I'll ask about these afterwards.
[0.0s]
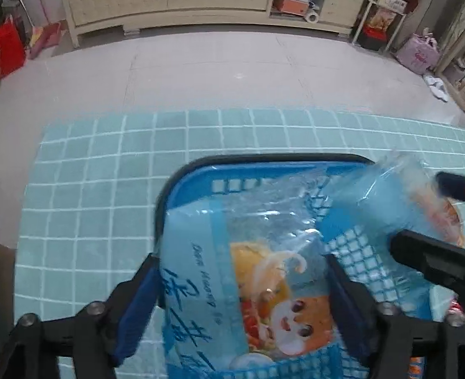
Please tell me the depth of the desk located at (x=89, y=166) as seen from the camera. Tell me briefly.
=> Estimated at 29.4 centimeters.
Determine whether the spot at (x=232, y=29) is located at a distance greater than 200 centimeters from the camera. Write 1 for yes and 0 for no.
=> 0
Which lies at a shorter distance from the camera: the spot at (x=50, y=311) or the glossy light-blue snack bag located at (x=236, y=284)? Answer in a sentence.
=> The glossy light-blue snack bag located at (x=236, y=284) sits closer.
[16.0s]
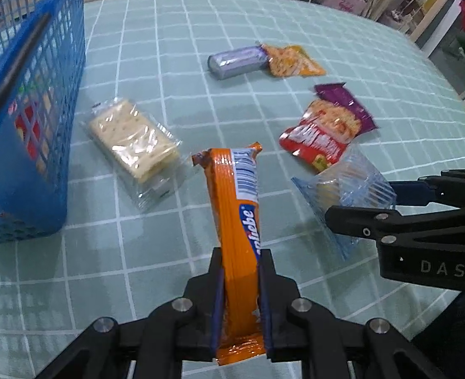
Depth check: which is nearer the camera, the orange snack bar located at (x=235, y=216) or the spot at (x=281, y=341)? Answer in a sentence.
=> Pretty sure it's the spot at (x=281, y=341).
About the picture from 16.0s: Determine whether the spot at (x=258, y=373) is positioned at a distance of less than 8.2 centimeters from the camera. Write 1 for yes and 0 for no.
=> 0
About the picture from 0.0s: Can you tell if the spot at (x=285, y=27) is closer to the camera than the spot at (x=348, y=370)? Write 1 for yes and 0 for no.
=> 0
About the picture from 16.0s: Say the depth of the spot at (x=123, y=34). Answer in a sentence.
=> I'd say 26.3 centimeters.
